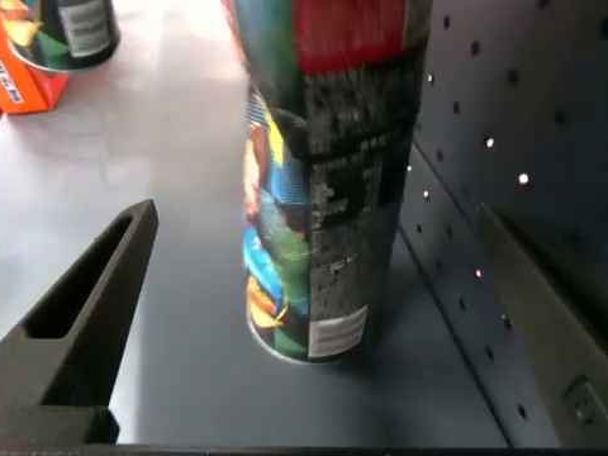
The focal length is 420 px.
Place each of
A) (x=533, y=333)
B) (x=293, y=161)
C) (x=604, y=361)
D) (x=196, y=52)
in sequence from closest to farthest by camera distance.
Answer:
(x=604, y=361) → (x=533, y=333) → (x=293, y=161) → (x=196, y=52)

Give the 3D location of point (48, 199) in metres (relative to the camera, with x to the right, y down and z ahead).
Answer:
(-0.183, -0.020, 0.290)

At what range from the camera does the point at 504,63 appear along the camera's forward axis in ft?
0.465

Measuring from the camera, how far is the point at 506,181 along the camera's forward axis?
15.2cm

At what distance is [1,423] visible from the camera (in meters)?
0.058

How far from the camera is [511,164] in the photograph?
5.80 inches

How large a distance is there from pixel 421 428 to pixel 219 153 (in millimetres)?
235

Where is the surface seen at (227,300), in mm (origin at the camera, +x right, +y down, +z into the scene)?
(-44, 42, 237)

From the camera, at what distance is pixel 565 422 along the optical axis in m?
0.085

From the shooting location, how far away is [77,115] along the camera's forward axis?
0.360 metres

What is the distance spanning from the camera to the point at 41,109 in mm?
357

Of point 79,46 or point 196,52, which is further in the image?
point 196,52

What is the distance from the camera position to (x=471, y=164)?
17.2 cm

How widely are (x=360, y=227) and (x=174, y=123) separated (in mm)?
269

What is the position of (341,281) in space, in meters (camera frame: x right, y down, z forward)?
(0.013, 0.020, 0.151)

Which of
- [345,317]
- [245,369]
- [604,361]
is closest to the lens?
[604,361]

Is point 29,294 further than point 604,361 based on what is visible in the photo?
Yes

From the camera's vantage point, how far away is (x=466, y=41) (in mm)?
161

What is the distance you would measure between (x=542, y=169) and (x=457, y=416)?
0.122 m

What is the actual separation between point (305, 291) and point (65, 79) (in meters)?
0.365

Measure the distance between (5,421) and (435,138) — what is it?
19.0cm

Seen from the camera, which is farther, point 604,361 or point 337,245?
point 337,245
